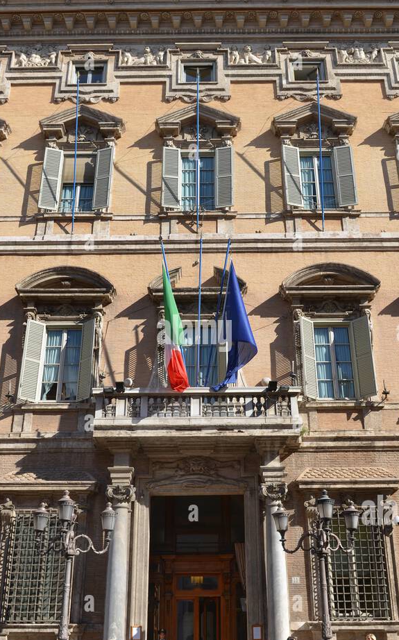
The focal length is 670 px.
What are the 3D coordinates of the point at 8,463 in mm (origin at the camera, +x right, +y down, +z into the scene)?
(-4618, 3467, 16060)

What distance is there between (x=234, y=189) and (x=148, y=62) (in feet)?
19.7

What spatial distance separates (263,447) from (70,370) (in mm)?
5520

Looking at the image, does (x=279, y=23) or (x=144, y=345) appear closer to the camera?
(x=144, y=345)

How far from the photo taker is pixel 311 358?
56.3 feet

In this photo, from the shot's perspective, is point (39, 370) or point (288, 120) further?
point (288, 120)

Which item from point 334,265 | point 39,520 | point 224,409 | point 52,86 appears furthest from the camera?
point 52,86

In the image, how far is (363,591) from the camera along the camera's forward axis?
48.2 feet

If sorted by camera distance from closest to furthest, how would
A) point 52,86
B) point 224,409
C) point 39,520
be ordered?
1. point 39,520
2. point 224,409
3. point 52,86

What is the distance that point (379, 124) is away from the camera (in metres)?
21.2

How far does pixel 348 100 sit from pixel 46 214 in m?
10.1

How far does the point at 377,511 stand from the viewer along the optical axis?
15.3m

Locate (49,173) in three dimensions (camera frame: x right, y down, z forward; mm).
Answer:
(-4443, -4329, 20260)

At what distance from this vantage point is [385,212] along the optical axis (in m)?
19.5

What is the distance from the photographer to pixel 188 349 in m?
17.6

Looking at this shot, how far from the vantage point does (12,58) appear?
900 inches

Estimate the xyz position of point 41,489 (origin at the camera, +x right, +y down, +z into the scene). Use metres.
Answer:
(-3.69, 3.94, 15.44)

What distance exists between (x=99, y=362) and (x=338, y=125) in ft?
34.2

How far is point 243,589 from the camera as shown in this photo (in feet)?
56.6

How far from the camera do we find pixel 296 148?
20.7 m

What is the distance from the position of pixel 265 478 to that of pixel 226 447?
1.16 m
